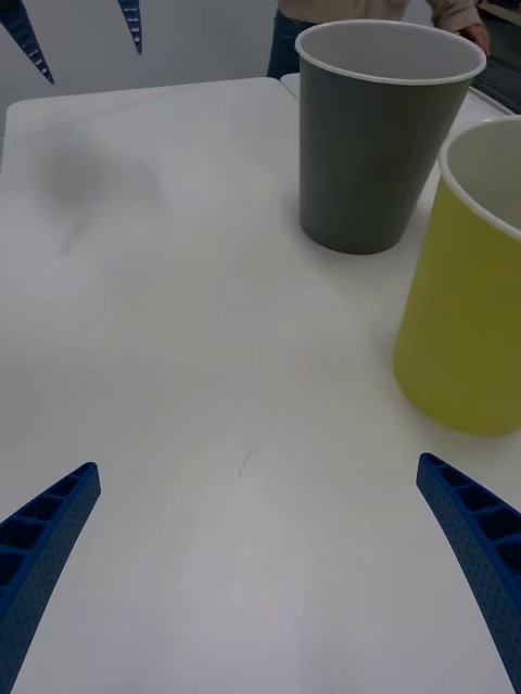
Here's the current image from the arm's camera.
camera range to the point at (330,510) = 36.7 centimeters
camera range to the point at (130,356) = 45.7 centimeters
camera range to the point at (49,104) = 82.8 centimeters
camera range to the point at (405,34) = 52.7 centimeters
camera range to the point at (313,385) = 44.9 centimeters
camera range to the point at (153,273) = 54.1 centimeters
